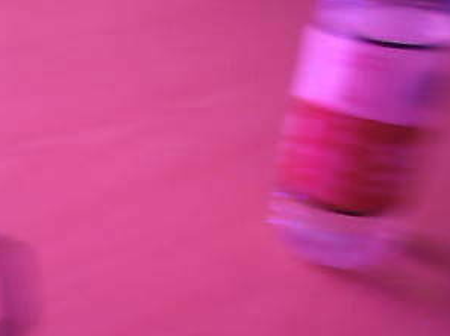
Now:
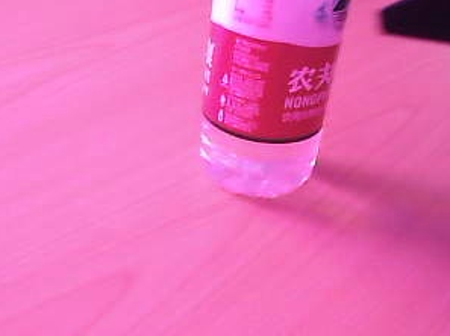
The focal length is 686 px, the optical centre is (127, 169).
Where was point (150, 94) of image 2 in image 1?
[228, 159]
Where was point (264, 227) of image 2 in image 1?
[340, 300]
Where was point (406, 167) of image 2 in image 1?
out of view
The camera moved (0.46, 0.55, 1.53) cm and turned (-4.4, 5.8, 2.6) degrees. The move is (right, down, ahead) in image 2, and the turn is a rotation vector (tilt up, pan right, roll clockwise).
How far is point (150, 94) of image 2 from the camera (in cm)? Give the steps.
Same point in image 1: (228, 159)
Lens distortion: small
With the camera's turn undone = (228, 159) rotated by (4.4, -5.8, -2.6) degrees = (156, 103)
Shift in y = 103 - 94 = 9 px, too small to triangulate
Depth by eye ~ 46.8 cm
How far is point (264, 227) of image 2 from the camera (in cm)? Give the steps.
Same point in image 1: (340, 300)
Lens distortion: small
With the camera's turn undone = (340, 300) rotated by (4.4, -5.8, -2.6) degrees = (268, 236)
Shift in y = 236 - 227 = 9 px, too small to triangulate
Depth by eye ~ 35.0 cm
